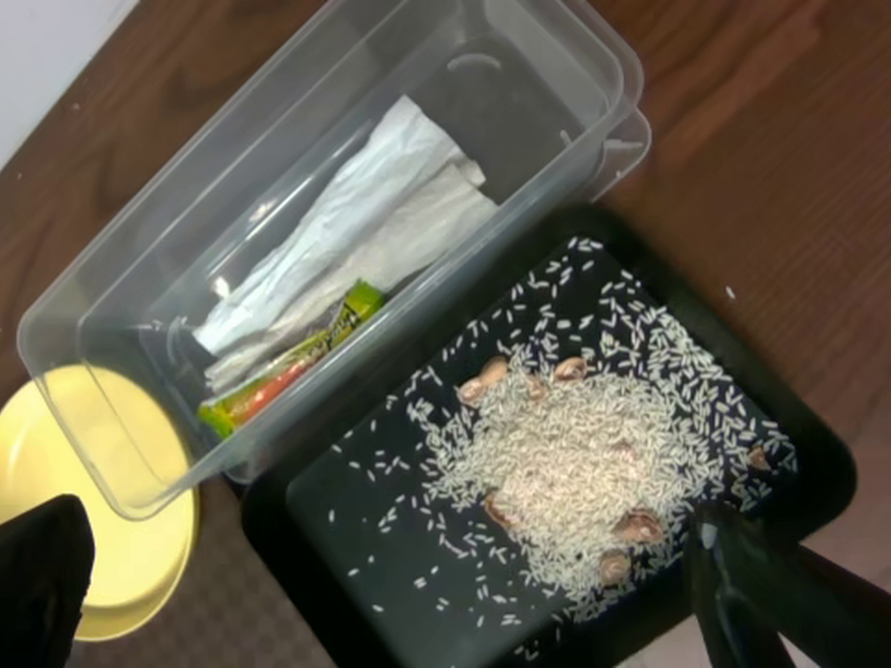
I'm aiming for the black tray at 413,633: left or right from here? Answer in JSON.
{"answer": "right"}
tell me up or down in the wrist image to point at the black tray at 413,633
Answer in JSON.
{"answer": "down"}
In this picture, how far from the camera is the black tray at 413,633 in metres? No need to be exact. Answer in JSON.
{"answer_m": 0.36}
